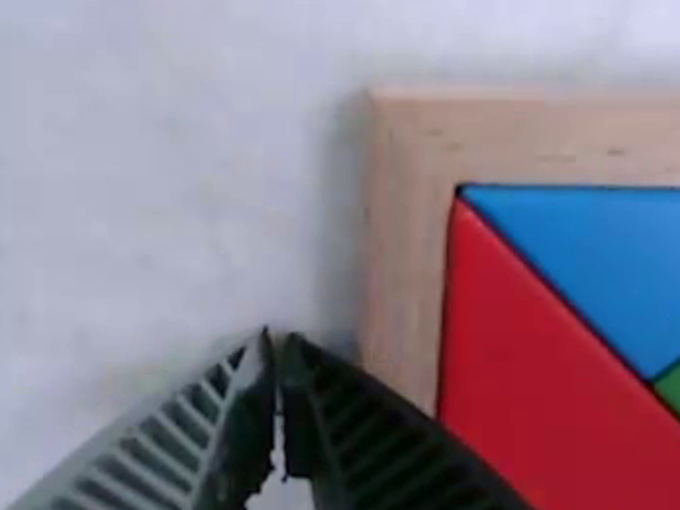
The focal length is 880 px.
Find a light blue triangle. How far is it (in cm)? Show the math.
Location: (659, 265)
Endpoints: (671, 366), (674, 191)
Span in pixels = sqrt((674 - 671)**2 + (366 - 191)**2) = 175 px
Real span ~ 2.1 cm
Distance = focal length * real span / span in pixels = 880 * 2.1 / 175 = 10.6 cm
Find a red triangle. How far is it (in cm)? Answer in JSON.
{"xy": [541, 397], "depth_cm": 10.6}
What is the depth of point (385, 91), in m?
0.101
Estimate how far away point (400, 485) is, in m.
0.094
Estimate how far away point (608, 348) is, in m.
0.104
